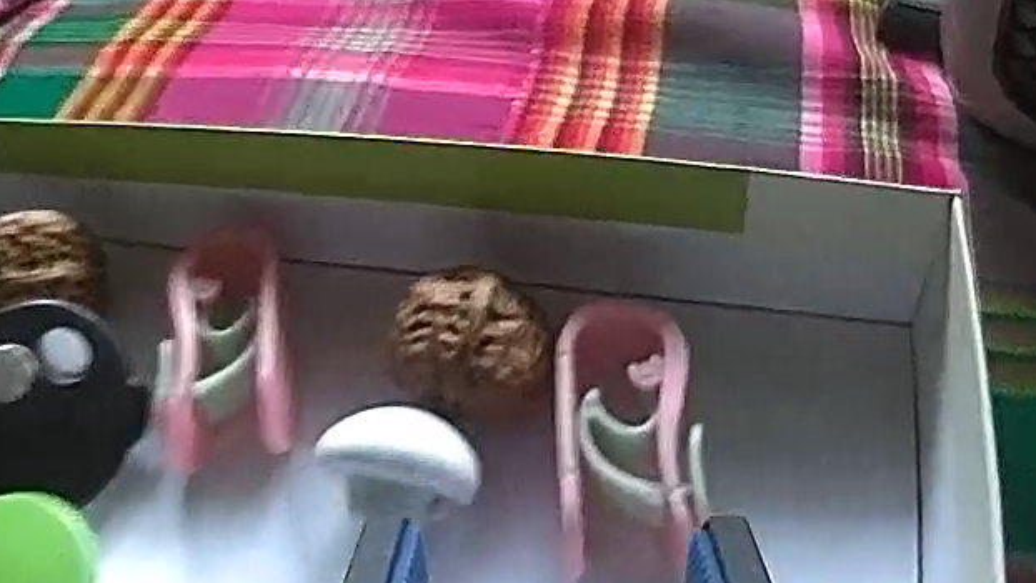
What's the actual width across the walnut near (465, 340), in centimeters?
2.7cm
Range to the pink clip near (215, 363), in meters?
0.179m
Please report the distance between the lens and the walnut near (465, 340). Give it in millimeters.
165mm
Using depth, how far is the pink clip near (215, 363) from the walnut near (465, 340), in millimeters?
49mm
